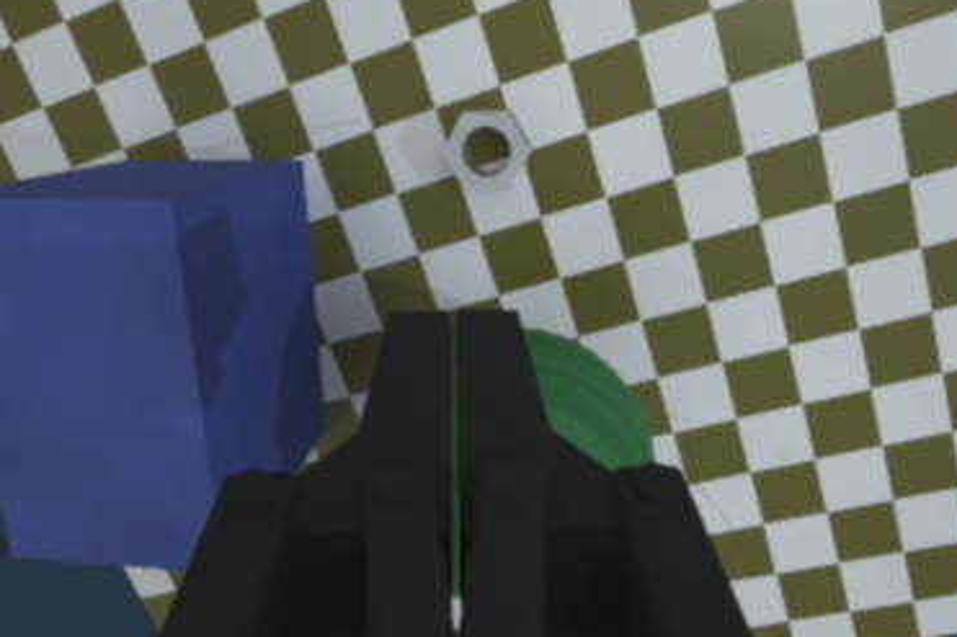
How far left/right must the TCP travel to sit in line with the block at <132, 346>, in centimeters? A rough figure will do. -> Looks like 6 centimeters to the left.
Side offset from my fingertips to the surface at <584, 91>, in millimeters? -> Probably 33 millimeters to the right.
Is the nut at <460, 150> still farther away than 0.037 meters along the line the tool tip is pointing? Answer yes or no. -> Yes.
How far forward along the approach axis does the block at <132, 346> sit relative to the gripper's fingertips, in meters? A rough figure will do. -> Approx. 0.03 meters.
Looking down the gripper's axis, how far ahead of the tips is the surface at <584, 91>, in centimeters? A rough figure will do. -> About 9 centimeters, forward only.
